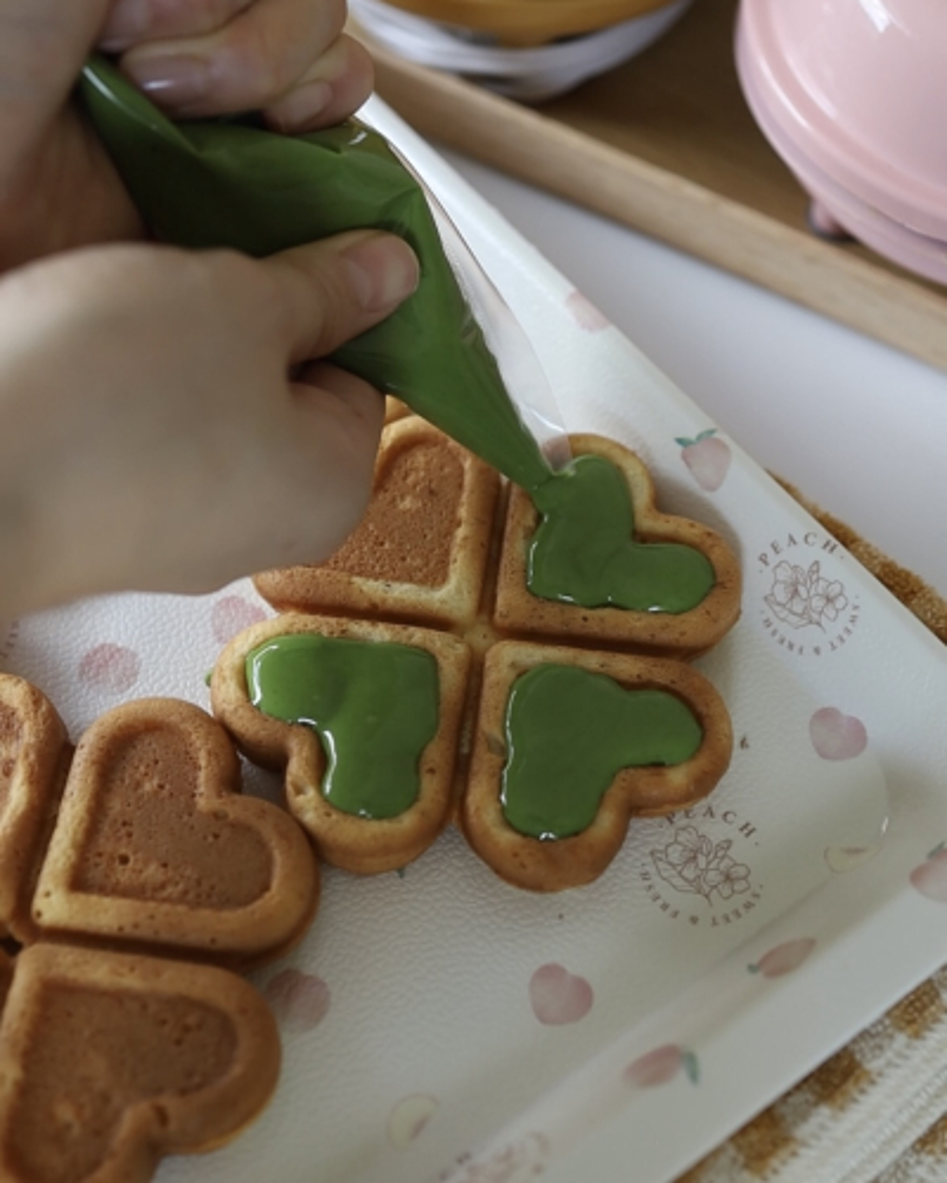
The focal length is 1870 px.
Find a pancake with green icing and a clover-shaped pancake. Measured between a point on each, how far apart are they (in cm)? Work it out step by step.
Pancake with green icing: pixel (583, 758), depth ≈ 35.4 cm
Clover-shaped pancake: pixel (507, 613), depth ≈ 37.5 cm
Gap in the image plane ≈ 3.0 cm
Depth gap = 37.5 - 35.4 = 2.1 cm
Straight-line distance = √(gap in the image plane² + depth gap²) = √(3.0² + 2.1²) = 3.7 cm
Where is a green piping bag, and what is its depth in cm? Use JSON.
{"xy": [318, 207], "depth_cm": 31.5}
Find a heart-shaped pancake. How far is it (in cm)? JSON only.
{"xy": [171, 845], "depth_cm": 34.1}
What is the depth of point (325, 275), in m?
0.307
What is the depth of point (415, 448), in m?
0.393
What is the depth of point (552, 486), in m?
0.383
